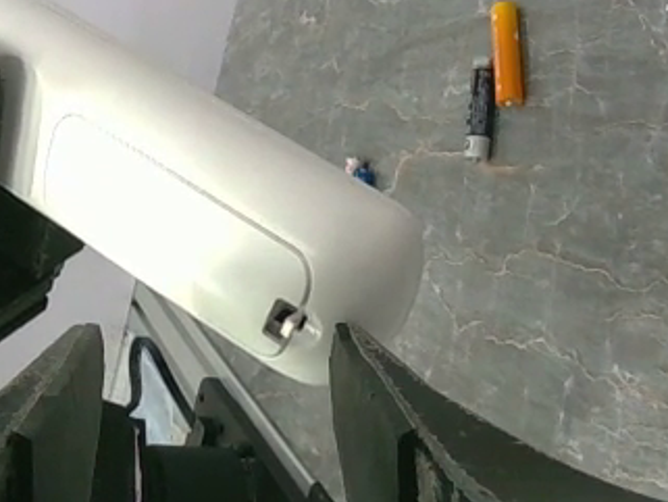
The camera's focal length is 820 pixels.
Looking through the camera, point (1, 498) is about 77 mm away.
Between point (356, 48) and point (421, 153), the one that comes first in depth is point (421, 153).
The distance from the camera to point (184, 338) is 607 mm.
